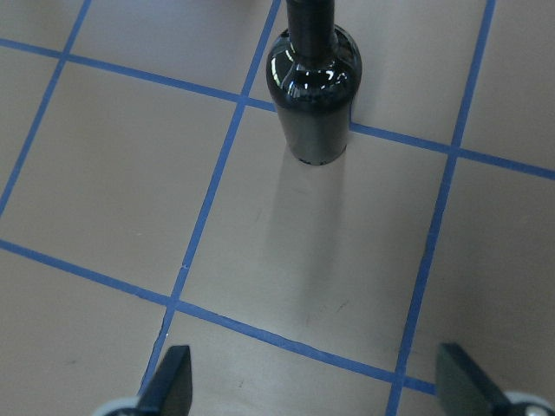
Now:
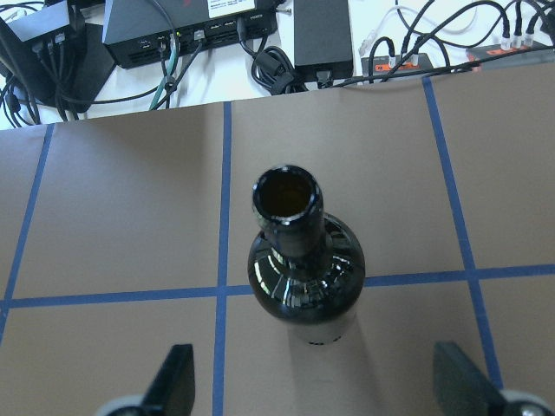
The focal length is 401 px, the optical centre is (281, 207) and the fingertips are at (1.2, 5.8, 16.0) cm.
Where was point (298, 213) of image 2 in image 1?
out of view
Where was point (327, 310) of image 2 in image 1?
[317, 106]
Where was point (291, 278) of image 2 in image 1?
[299, 64]
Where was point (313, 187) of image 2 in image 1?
out of view
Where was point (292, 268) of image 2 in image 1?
[301, 54]
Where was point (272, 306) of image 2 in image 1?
[279, 96]
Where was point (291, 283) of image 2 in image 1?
[298, 69]
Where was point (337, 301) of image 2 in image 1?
[327, 102]
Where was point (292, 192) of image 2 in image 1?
out of view
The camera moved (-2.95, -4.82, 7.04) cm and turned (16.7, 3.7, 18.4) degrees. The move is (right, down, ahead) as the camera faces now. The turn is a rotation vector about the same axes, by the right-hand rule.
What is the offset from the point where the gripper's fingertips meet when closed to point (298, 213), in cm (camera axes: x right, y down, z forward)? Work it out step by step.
In image 1: out of view, so can't triangulate
Estimated depth ≈ 16.9 cm
Right of the camera = (x - centre x) * depth / focal length = (298 - 281) * 16.9 / 401 = 0.7 cm
Down from the camera = (y - centre y) * depth / focal length = (213 - 207) * 16.9 / 401 = 0.3 cm
From the fingertips = (right, down, depth) - fingertips = (0.7, 0.3, 16.9) - (1.2, 5.8, 16.0) = (-0.5, -5.5, 0.9) cm
Is that point where the fingertips would close? no
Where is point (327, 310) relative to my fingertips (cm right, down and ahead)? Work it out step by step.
In image 1: (317, 106)
Lens distortion: small
Corrected for the turn = (317, 106) rotated by (-16.7, -3.7, -18.4) degrees = (276, 221)
Shift in y = 221 - 310 = -89 px
Pixels from centre = 221 - 207 = 14 px
Depth = (focal length * move down - pixels from centre * move ahead) / shift = (401 * (-4.82) - 14 * 7.04) / (-89) = (-1932.82 - 98.56) / (-89) = -2031.38 / (-89) = 22.8 cm
Right of the camera = (x - centre x) * depth / focal length = (327 - 281) * 22.8 / 401 = 2.6 cm
Down from the camera = (y - centre y) * depth / focal length = (310 - 207) * 22.8 / 401 = 5.9 cm
From the fingertips = (right, down, depth) - fingertips = (2.6, 5.9, 22.8) - (1.2, 5.8, 16.0) = (1.4, 0.1, 6.8) cm
Is that point where the fingertips would close? no
